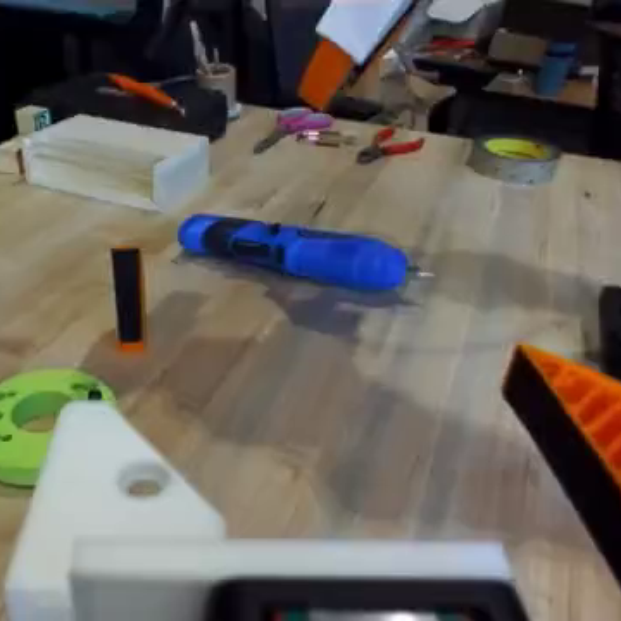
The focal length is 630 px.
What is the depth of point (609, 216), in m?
0.687
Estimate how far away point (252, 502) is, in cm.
35.4
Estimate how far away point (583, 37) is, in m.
2.892
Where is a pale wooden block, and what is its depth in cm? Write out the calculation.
Location: (119, 163)
Opposite edges: (25, 145), (208, 178)
Apparent size = √((208 − 25)² + (178 − 145)²) = 186 px
Physical size ≈ 21.4 cm
Depth = focal length × physical size / apparent size = 630 × 21.4 / 186 = 72.5 cm
